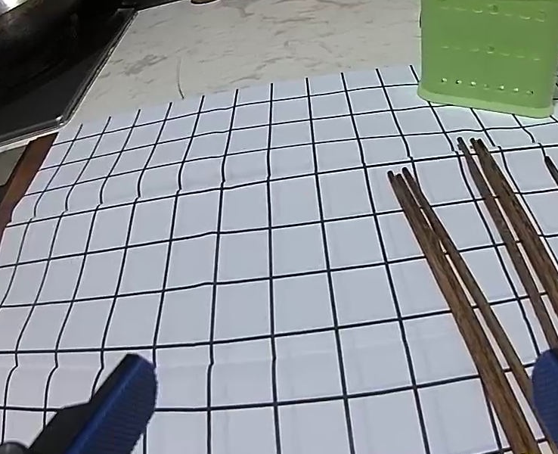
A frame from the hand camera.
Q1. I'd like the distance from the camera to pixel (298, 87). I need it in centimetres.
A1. 49.7

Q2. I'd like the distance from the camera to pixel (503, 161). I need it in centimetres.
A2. 36.1

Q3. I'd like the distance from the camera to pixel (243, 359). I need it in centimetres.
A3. 27.9

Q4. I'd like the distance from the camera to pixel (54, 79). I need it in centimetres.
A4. 64.4

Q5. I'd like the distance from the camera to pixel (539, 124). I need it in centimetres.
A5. 39.0

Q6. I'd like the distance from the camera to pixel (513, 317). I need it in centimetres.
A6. 26.3

